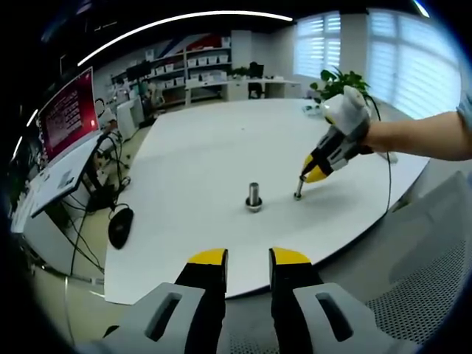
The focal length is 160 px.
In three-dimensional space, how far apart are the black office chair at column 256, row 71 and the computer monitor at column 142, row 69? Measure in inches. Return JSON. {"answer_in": 116.5}
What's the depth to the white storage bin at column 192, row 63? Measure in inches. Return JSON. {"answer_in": 155.0}
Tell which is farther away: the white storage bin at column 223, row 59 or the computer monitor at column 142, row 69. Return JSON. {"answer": "white storage bin"}
